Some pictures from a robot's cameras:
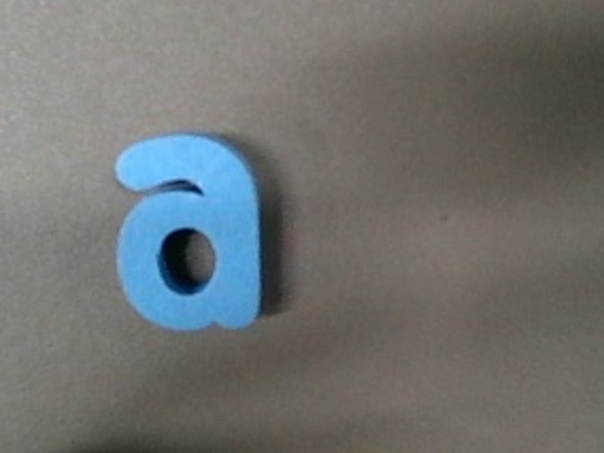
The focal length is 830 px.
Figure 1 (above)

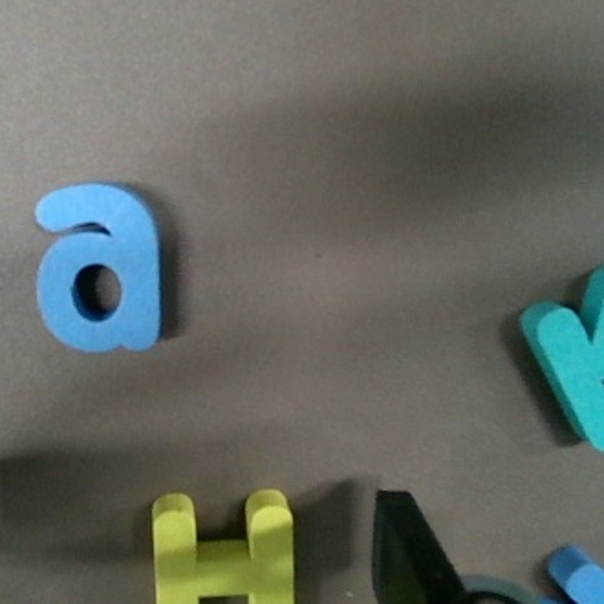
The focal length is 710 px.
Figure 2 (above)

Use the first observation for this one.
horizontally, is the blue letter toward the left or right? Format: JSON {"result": "left"}
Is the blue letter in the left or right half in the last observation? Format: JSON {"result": "left"}
